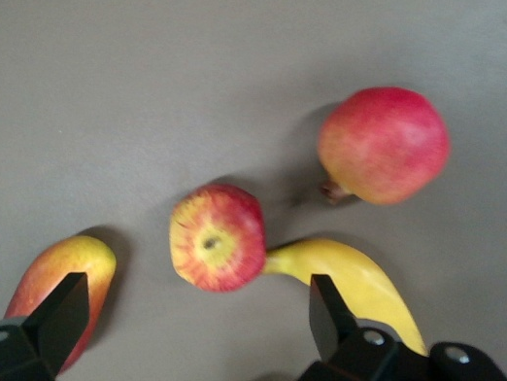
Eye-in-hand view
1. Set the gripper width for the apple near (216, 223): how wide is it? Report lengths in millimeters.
59 mm
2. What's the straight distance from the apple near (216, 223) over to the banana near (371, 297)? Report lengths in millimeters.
121 mm
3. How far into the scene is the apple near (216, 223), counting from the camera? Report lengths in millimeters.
235 mm
